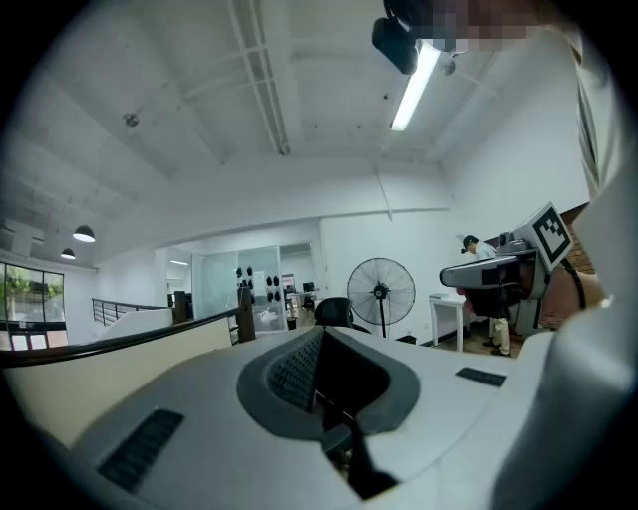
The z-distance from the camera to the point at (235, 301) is 150.0 in.
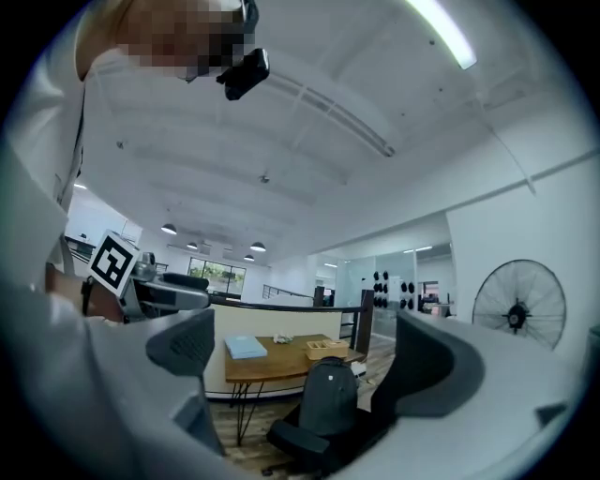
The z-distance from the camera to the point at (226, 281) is 239.8 in.
